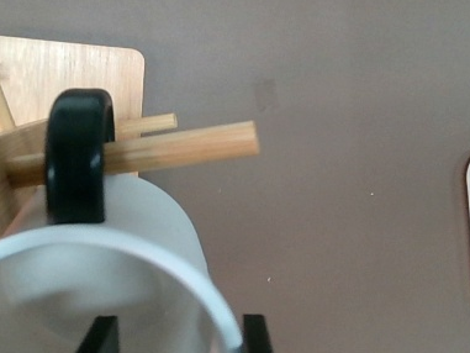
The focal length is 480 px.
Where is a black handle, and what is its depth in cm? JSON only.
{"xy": [82, 112], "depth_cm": 12.8}
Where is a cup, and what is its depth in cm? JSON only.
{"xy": [8, 315], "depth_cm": 17.8}
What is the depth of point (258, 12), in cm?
47.3
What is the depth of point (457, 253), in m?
0.558
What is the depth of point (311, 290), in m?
0.520
